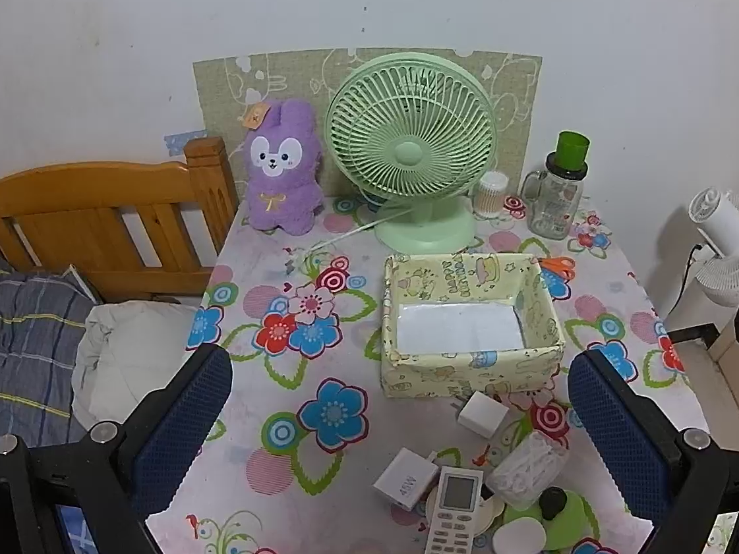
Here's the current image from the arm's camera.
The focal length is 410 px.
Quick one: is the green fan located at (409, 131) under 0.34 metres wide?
Yes

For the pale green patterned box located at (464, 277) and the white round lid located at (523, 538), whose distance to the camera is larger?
The pale green patterned box

